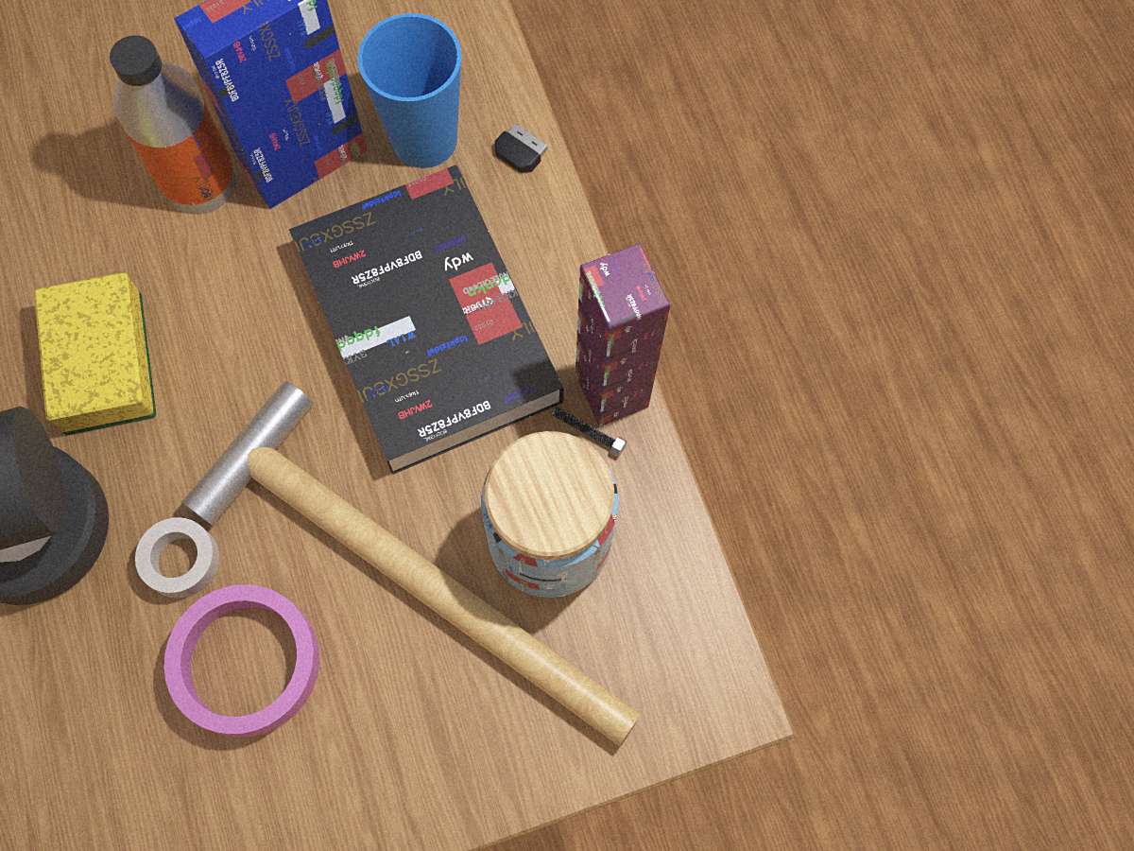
i need the depth for the box @ [276, 89]
Answer in centimetres. Number only.
84.0

The bolt @ [592, 431] is how far from the camera? Answer in centimetres. Number only.
88.9

How far back from the lens is the spot at pixel [377, 322]? Answer in centimetres. Number only.
89.0

Could you tell me how far apart the box @ [276, 89] and the book @ [426, 318] really are? Answer in centimetres. Number only.
18.5

How far from the spot at pixel [408, 355] is the cup @ [414, 71]? Answer in centimetres. Number only.
22.2

If I'm looking through this camera, how far away is the book @ [426, 318]? Answer in centimetres. Number only.
89.1

Give the depth of the cup @ [414, 71] relative to the camera. Answer in centimetres. Number only.
93.6

